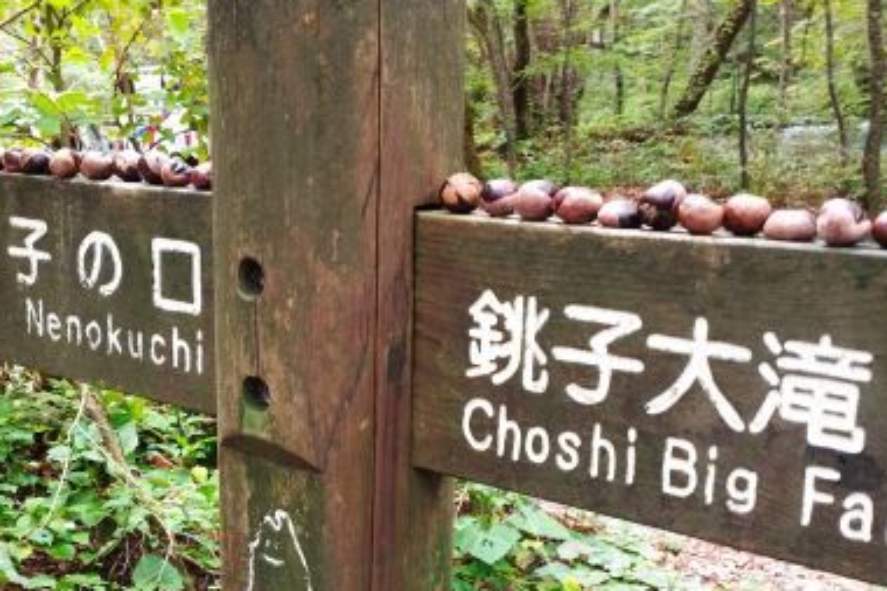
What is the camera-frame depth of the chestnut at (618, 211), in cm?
87.5
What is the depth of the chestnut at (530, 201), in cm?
92.5
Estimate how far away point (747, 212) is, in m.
0.814
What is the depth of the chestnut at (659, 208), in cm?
86.2
